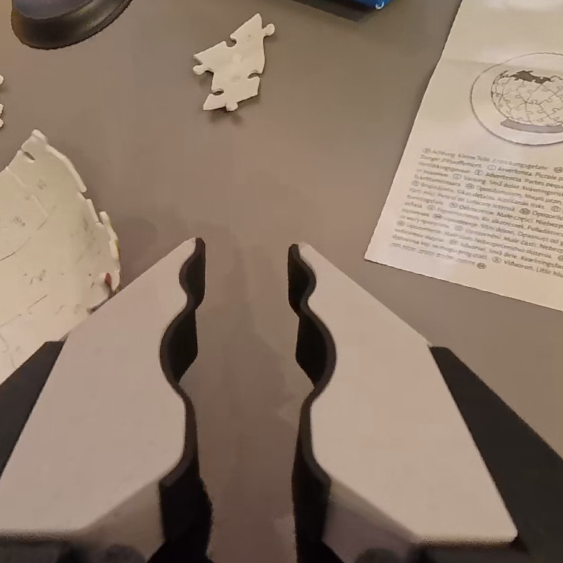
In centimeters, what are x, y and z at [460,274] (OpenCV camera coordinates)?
(6.6, -0.2, 19.2)

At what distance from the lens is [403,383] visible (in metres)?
0.087

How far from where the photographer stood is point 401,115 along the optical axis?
226 mm

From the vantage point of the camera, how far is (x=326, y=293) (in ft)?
0.361

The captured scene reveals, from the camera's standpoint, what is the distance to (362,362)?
9.1cm

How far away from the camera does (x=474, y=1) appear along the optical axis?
241mm

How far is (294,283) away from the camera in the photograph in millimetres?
130

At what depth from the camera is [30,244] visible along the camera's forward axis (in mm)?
204

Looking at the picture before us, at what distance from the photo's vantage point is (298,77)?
0.247 metres

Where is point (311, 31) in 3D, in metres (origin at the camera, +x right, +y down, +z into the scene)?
(0.014, -0.126, 0.258)

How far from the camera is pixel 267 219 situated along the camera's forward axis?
21.9 cm

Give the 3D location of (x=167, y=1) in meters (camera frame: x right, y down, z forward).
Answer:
(-0.068, -0.162, 0.292)
